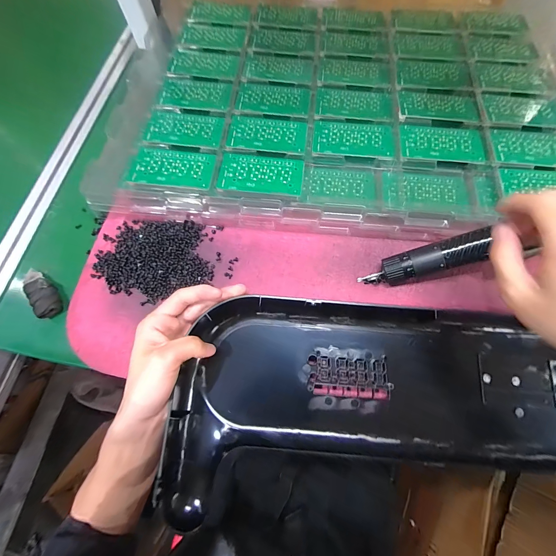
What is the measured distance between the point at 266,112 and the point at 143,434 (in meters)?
0.426

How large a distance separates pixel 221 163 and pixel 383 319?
11.11 inches

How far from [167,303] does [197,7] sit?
1.790 feet

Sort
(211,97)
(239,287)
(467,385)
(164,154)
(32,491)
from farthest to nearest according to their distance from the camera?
(32,491), (211,97), (164,154), (467,385), (239,287)

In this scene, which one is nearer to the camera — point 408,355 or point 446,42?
point 408,355

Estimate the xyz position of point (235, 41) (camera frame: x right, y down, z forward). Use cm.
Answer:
(-7.1, -39.1, 47.0)

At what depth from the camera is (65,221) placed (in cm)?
40.3

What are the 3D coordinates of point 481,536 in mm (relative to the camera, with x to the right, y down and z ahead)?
(326, 414, 455)

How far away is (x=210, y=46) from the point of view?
0.464 m

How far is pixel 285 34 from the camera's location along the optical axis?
1.553 feet

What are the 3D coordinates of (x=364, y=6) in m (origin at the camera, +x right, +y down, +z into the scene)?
(0.368, -1.153, 1.205)

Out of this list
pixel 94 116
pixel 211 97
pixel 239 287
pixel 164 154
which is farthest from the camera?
pixel 94 116

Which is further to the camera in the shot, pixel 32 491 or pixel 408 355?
pixel 32 491

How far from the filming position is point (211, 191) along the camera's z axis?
364 millimetres

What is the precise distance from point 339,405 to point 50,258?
1.372ft

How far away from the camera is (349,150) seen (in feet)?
1.248

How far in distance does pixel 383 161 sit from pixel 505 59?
0.283 meters

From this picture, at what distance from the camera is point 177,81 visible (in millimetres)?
429

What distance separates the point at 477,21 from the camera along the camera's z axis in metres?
0.475

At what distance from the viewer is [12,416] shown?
887mm

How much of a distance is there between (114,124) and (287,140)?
0.836 ft

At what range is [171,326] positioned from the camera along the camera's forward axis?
0.910 ft

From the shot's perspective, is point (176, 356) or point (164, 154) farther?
point (164, 154)
